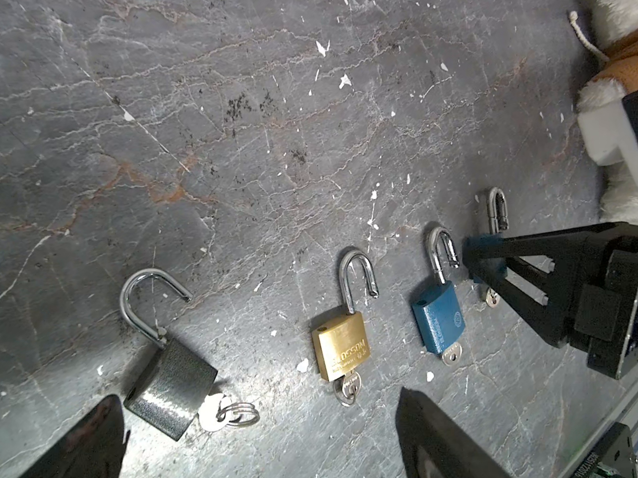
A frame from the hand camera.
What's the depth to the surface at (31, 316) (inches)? 4.6 inches
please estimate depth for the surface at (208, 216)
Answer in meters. 0.162 meters
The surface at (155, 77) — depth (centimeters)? 14.7 centimeters
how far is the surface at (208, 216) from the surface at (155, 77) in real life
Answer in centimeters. 6.7 centimeters
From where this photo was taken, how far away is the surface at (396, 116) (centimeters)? 24.9 centimeters
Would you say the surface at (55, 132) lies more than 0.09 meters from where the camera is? Yes
